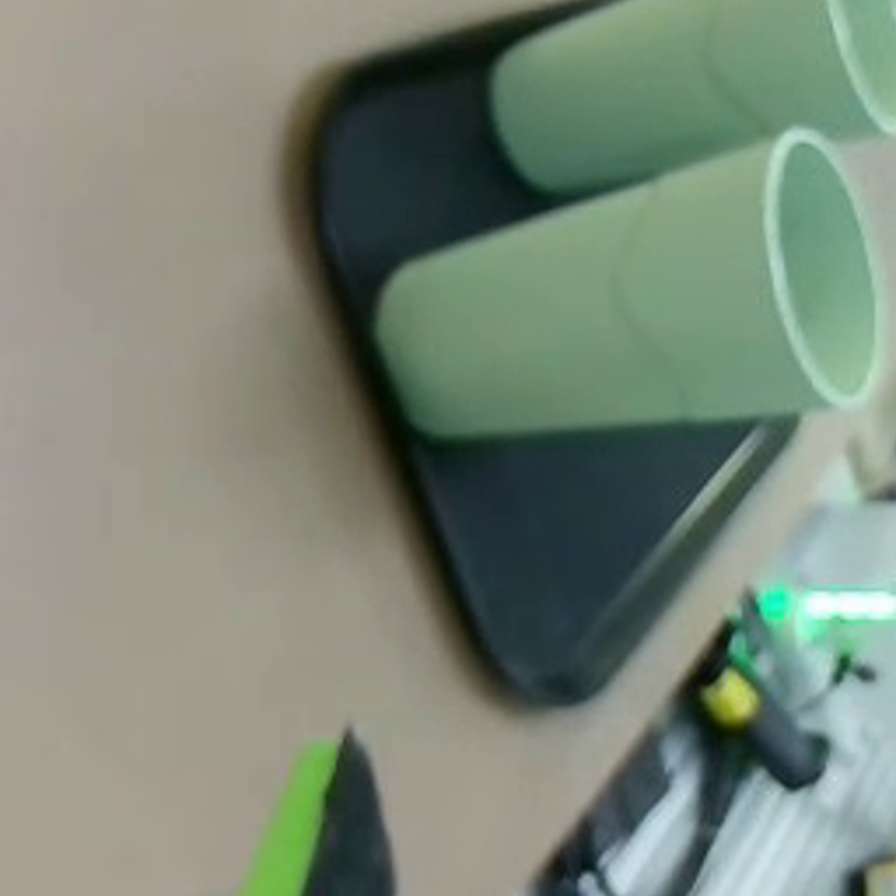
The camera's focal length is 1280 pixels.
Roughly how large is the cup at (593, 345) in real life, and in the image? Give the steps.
True size ≈ 17.1 cm
Edge pixels: (404, 410), (874, 249)
Size in the image = √((874 − 404)² + (410 − 249)²) = 497 px
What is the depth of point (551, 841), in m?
0.473
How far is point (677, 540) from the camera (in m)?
0.592
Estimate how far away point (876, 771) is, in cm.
112.3
